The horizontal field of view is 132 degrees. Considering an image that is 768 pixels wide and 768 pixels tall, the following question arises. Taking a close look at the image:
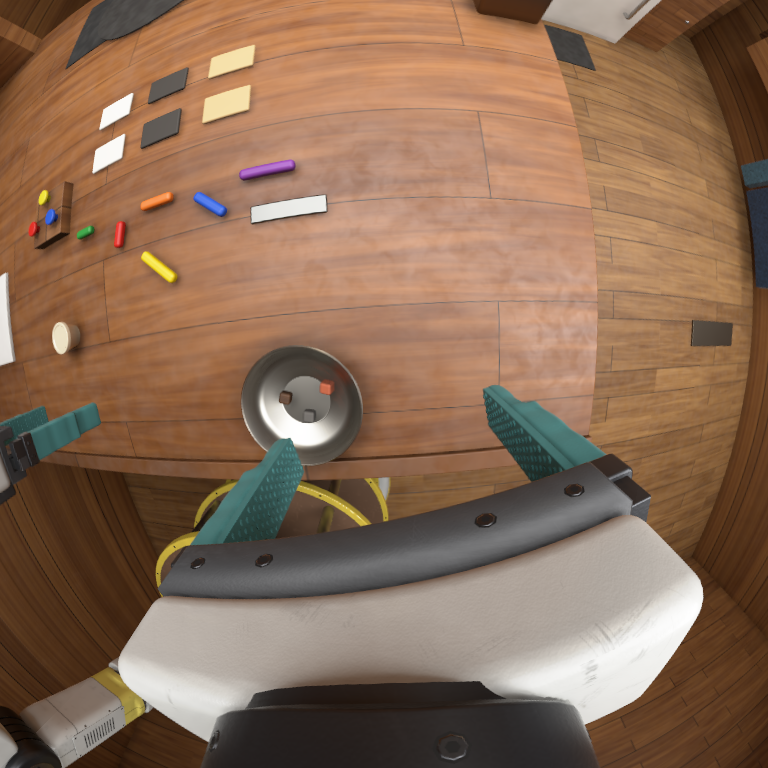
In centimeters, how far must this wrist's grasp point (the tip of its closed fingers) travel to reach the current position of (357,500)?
90.0

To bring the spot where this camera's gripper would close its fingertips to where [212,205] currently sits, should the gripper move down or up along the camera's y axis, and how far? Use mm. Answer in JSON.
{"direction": "up", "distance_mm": 301}

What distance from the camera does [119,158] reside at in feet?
1.264

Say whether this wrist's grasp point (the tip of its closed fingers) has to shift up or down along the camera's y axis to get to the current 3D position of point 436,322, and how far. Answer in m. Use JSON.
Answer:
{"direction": "up", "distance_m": 0.117}

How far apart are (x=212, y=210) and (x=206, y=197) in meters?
0.028

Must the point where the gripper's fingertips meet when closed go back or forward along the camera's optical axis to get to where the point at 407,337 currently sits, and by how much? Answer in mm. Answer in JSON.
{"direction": "forward", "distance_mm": 298}

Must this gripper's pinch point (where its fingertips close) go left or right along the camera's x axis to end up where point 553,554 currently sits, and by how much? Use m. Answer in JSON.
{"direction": "right", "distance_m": 0.026}

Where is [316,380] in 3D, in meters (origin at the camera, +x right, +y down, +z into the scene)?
(-0.101, -0.005, 0.490)

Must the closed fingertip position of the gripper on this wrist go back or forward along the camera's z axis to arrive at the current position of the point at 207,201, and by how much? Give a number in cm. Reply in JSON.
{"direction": "forward", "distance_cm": 22.6}

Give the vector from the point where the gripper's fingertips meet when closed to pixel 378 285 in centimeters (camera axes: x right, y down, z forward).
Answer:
(-1.1, -16.9, 27.9)

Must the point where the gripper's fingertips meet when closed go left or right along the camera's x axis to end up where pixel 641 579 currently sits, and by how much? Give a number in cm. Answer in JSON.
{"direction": "right", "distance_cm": 3.6}

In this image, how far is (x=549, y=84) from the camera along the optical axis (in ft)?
1.197

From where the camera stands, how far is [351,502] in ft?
3.324

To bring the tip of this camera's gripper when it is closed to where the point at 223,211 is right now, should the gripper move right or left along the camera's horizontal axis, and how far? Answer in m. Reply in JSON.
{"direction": "left", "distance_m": 0.247}

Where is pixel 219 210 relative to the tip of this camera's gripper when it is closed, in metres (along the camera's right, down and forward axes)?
(-0.253, -0.291, 0.231)

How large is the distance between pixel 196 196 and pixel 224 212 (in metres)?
0.062

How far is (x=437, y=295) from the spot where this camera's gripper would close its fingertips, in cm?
33.1

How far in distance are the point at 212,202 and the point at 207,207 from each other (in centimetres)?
1.1

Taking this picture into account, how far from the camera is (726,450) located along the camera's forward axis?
1490mm

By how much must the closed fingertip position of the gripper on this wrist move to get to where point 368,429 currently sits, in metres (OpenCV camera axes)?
(-0.027, 0.044, 0.332)
